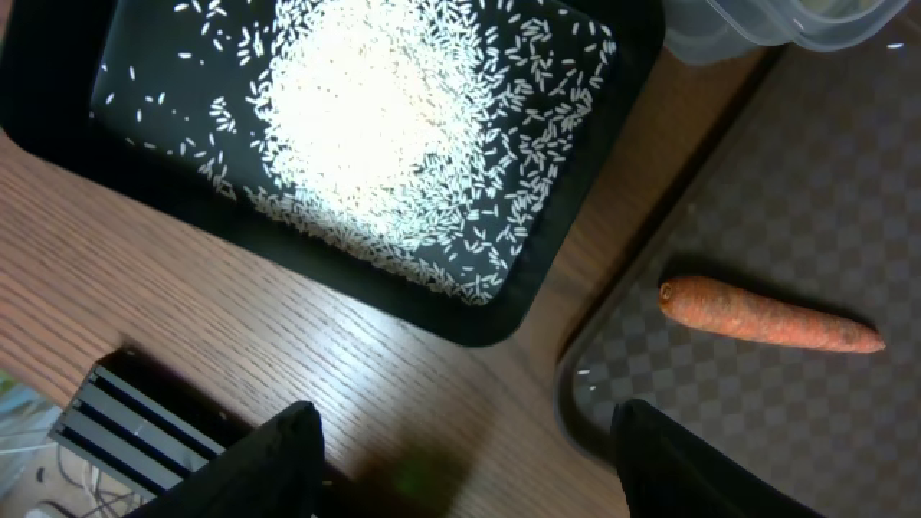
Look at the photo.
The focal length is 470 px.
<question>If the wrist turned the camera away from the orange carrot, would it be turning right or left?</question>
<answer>left</answer>
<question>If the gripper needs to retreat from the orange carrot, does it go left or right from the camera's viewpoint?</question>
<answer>left</answer>
